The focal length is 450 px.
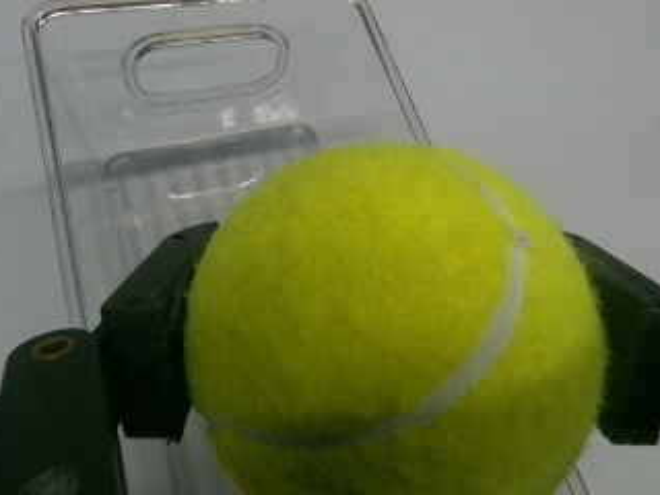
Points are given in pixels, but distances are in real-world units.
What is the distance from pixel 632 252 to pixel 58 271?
267 millimetres

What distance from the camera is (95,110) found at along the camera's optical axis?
0.195 metres

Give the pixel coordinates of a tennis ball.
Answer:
[392, 318]

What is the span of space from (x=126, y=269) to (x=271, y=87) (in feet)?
0.364

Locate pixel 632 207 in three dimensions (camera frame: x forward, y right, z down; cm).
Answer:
(24.0, 16.2, -2.1)

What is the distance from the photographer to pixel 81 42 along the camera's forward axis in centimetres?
20.0

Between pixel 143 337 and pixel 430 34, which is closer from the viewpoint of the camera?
pixel 143 337

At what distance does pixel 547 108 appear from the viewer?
25.2 cm

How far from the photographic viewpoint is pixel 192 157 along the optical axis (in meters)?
0.201

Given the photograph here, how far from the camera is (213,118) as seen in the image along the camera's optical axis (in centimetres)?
20.9

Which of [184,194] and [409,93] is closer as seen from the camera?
[184,194]

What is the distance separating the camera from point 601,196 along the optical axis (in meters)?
0.238

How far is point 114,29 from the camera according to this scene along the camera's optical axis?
8.01 inches

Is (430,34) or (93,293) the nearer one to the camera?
(93,293)

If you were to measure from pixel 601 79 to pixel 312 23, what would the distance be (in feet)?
0.578

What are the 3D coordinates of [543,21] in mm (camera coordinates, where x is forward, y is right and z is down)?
(276, 132, -140)

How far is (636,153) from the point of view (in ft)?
0.834

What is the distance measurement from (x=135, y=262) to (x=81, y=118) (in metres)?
0.070
